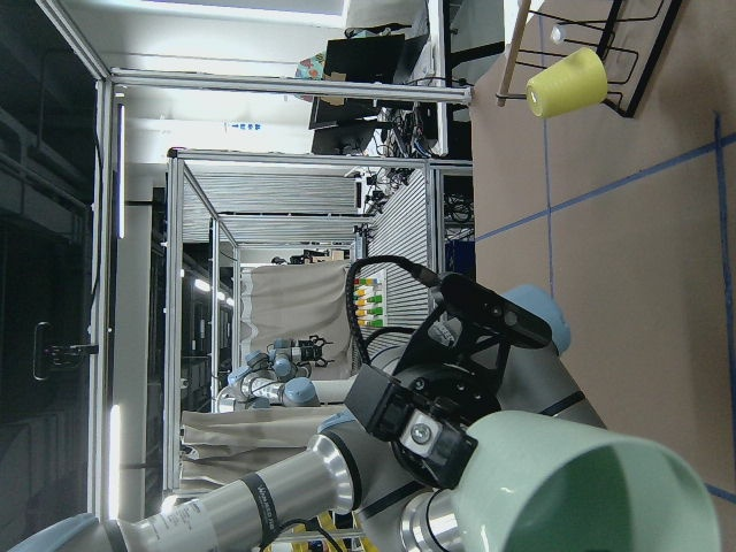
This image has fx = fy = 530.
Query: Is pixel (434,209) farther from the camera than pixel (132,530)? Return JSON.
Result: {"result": true}
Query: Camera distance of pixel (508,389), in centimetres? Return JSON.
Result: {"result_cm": 42.4}
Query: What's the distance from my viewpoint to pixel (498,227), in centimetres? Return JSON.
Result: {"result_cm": 123.8}
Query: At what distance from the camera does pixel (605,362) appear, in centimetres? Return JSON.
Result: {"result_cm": 82.7}
